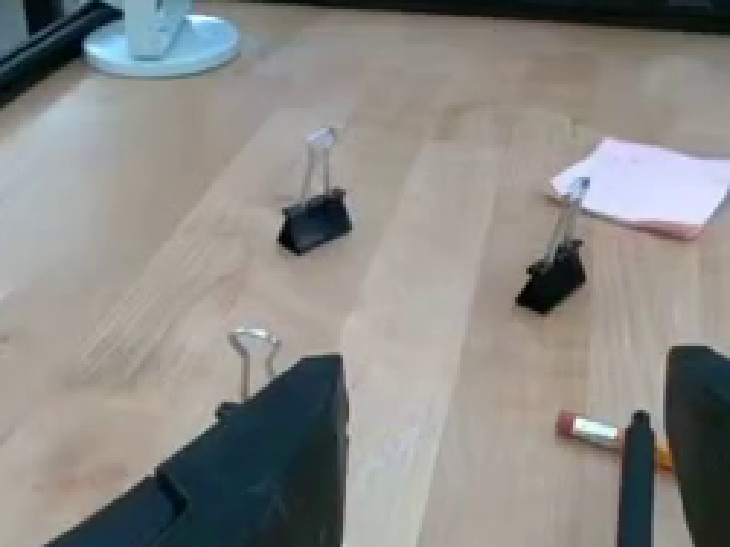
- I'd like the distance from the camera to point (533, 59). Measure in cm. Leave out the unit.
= 63.0
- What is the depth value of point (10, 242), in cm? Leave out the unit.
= 42.7
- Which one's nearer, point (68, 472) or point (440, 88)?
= point (68, 472)
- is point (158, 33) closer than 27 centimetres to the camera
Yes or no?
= No.
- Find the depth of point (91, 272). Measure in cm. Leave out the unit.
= 40.5
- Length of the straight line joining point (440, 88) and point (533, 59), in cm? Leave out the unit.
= 8.8
